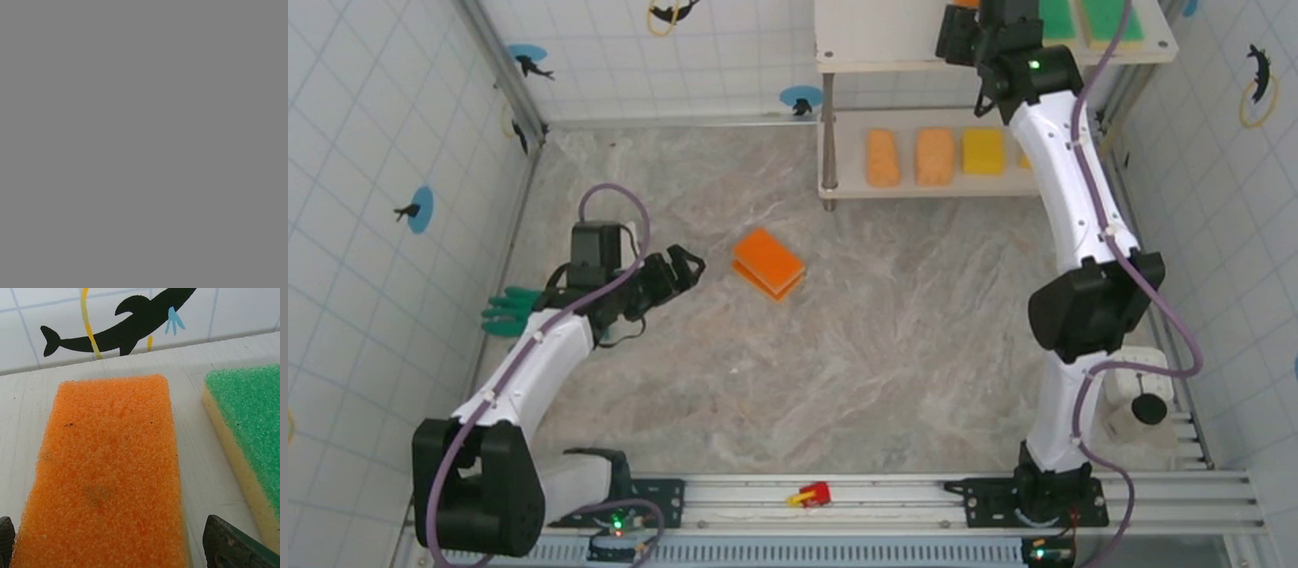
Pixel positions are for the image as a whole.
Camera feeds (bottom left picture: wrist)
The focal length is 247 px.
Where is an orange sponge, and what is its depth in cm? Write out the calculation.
Position in the image: (104, 470)
Endpoints: (34, 482), (180, 482)
Apparent size = 180 - 34 = 146 px
Real size ≈ 6.0 cm
Distance from the camera = focal length · real size / apparent size = 247 · 6.0 / 146 = 10.2 cm
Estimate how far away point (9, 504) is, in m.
0.125
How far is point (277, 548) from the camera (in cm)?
9.5
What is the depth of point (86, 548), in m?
0.081
